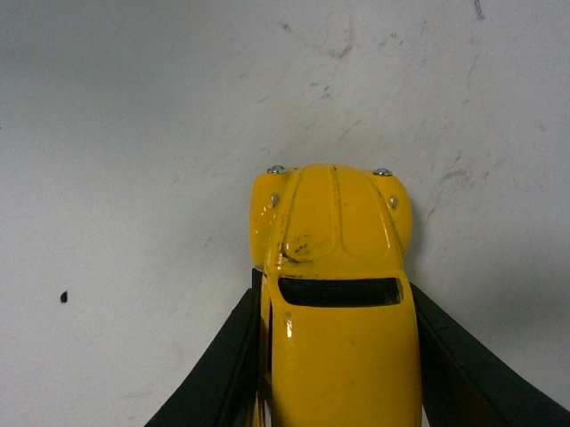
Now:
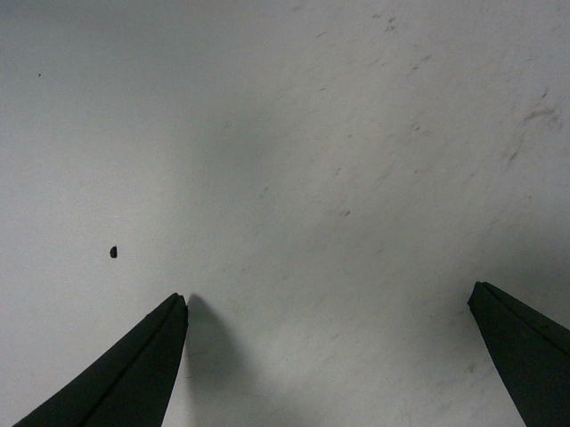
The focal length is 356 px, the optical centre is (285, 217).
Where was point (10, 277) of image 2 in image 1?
out of view
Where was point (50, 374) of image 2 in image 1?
out of view
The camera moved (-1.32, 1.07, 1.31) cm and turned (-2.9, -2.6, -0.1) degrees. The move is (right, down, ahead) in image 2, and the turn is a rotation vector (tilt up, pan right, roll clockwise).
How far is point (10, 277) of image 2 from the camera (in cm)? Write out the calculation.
Match in image 1: out of view, so can't triangulate
Depth by eye ≈ 11.4 cm
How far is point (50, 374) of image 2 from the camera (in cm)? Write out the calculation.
Match in image 1: out of view, so can't triangulate
Depth by eye ≈ 10.9 cm
